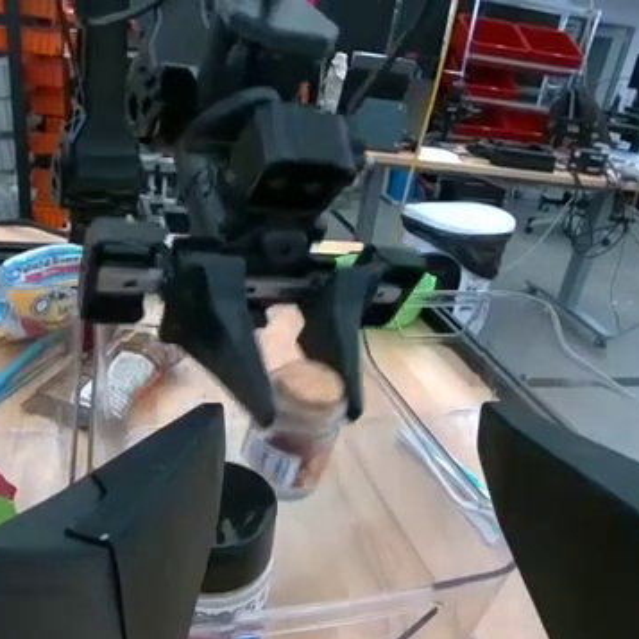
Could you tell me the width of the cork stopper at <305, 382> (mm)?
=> The cork stopper at <305, 382>: about 32 mm.
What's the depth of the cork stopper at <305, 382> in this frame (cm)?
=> Looks like 25.2 cm.
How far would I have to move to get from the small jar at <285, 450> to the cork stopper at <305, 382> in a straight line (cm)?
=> I'd say 3.0 cm.
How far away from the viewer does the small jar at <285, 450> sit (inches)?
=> The small jar at <285, 450> sits about 9.7 in away.
